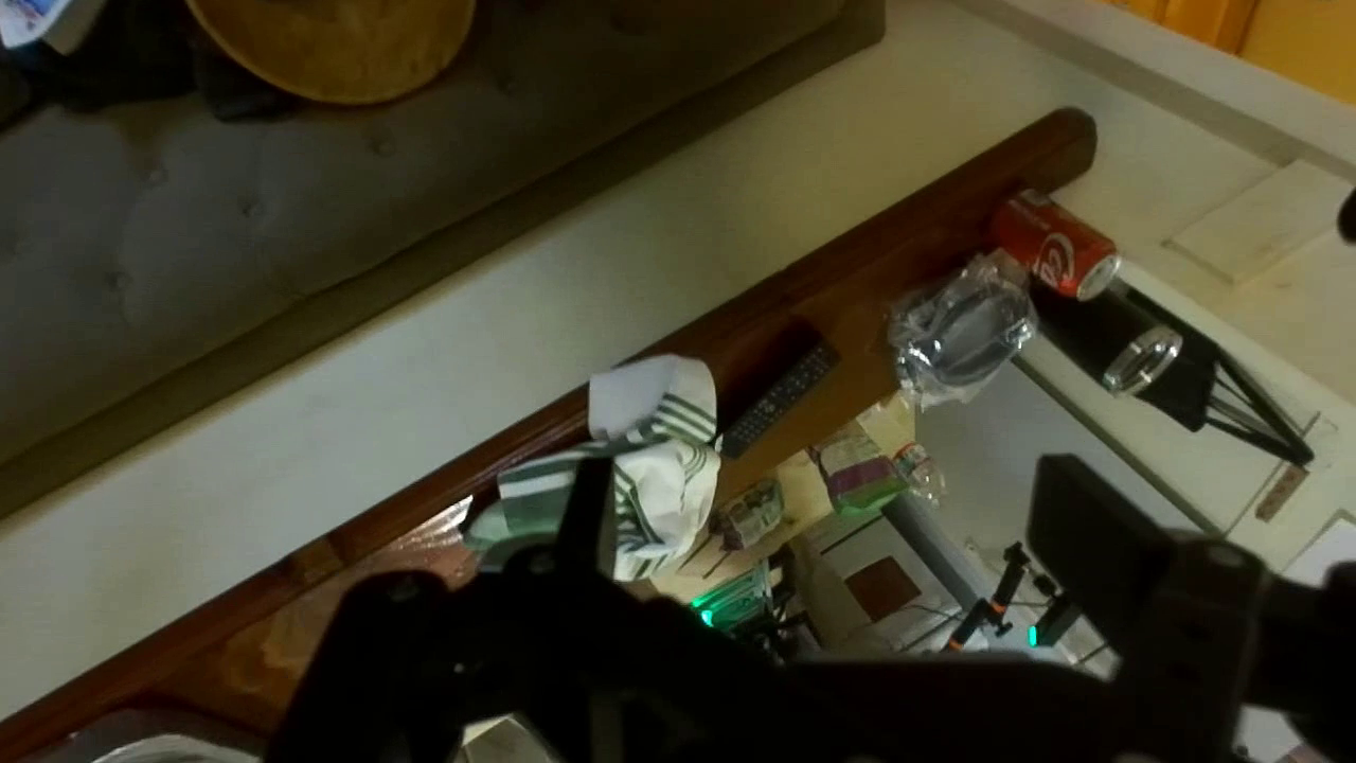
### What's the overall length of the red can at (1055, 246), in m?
~0.132 m

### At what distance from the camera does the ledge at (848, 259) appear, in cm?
~76.5 cm

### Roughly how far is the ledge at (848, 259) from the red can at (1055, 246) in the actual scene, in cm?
~20.0 cm

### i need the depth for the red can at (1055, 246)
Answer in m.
~0.756 m

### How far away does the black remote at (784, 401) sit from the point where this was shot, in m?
~0.805 m

